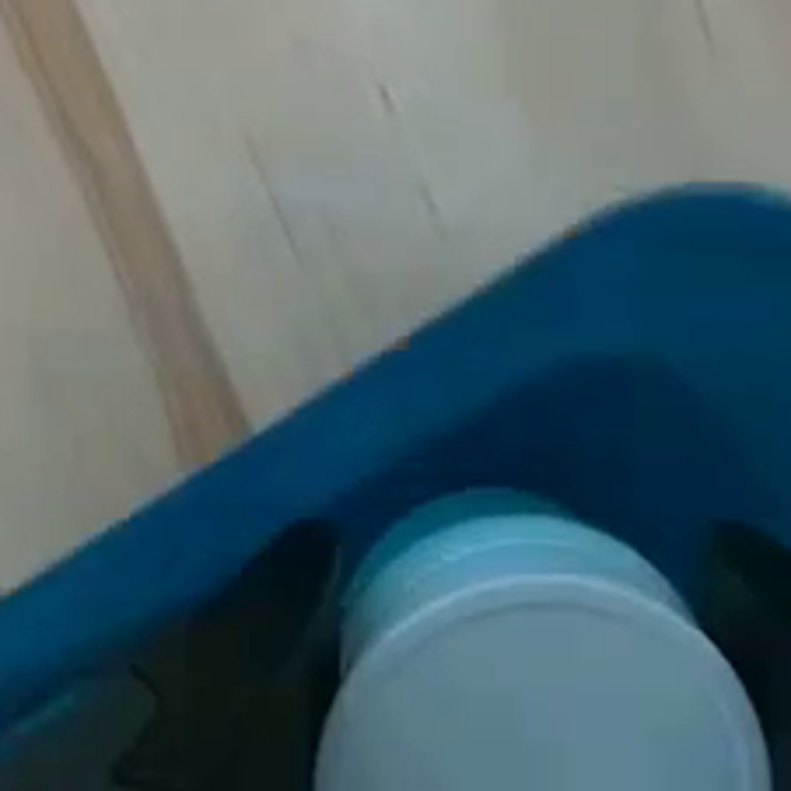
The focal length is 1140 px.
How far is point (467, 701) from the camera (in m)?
0.083
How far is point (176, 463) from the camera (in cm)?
16.1
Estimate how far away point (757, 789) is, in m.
0.083
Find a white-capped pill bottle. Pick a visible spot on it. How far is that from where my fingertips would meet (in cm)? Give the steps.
Where the fingertips would meet: pixel (525, 573), depth ~ 11.0 cm
White-capped pill bottle: pixel (540, 754), depth ~ 8.3 cm
Forward = object depth - fingertip depth = 8.3 - 11.0 = -2.7 cm
Right of the fingertips ~ -0.1 cm
Down from the fingertips ~ 0.9 cm
Straight-line distance = sqrt(forward**2 + right**2 + down**2) = sqrt((-2.7)**2 + (-0.1)**2 + 0.9**2) = 2.8 cm
